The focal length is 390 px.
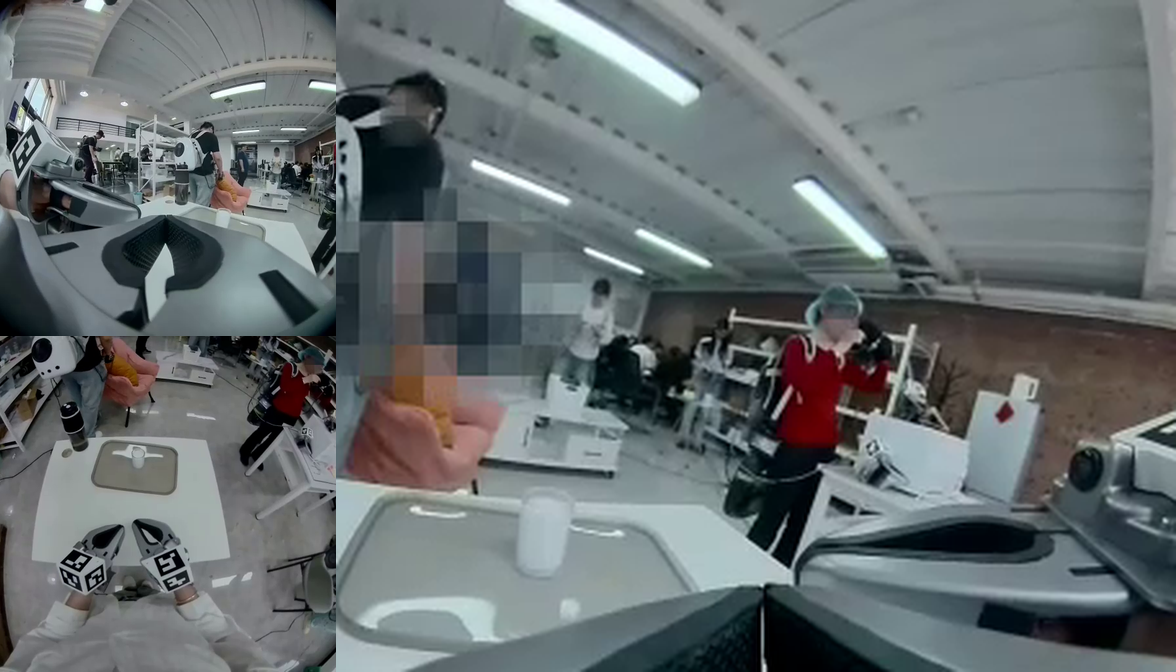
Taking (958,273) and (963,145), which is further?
(958,273)

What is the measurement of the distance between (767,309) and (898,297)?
5.415ft

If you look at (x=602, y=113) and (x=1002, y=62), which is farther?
(x=602, y=113)

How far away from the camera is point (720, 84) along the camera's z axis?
8.239ft

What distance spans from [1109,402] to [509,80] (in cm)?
591.8

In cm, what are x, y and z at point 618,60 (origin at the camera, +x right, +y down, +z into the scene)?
(-78.3, -159.0, 195.7)

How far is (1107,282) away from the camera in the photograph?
115.81 inches

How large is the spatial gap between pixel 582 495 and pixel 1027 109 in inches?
141.95

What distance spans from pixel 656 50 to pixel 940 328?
11.893ft

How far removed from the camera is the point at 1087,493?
0.119 meters

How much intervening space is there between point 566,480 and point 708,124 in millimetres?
2944

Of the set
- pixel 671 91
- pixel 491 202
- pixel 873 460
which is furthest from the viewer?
pixel 491 202

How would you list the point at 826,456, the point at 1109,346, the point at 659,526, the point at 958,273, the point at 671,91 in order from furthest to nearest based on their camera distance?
the point at 958,273, the point at 1109,346, the point at 671,91, the point at 826,456, the point at 659,526

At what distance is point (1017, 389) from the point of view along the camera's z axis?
2854 mm

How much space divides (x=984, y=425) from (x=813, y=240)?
289.0cm

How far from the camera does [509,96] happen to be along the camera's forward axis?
286.7 cm

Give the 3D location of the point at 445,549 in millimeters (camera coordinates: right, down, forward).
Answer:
(-335, 218, 313)

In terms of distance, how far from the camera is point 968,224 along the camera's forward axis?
10.515 feet

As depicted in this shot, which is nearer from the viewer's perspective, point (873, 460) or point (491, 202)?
point (873, 460)

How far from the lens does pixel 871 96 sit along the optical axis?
223.5 cm

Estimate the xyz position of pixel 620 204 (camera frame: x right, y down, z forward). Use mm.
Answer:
(-1856, -1836, 5168)

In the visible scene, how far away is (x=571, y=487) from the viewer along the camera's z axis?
2.331 m

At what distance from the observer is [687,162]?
3.751m
